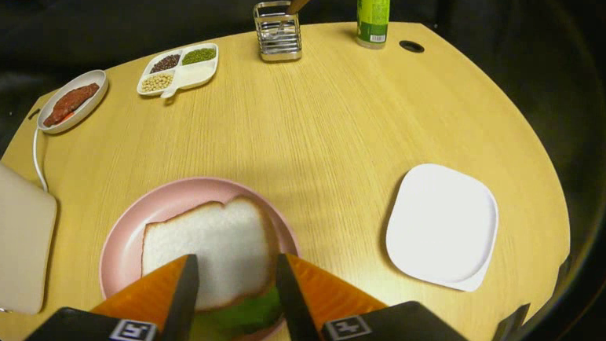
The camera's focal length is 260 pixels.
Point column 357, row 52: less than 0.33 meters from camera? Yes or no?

no

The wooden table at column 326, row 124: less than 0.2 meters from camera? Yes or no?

no

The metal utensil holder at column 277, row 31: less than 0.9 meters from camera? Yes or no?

yes

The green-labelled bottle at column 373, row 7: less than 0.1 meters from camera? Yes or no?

no

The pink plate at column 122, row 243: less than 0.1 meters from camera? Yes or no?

no

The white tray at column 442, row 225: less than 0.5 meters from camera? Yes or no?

yes

